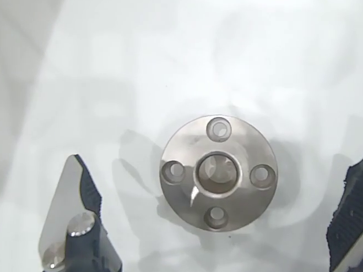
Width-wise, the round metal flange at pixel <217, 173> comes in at 5.6 cm.
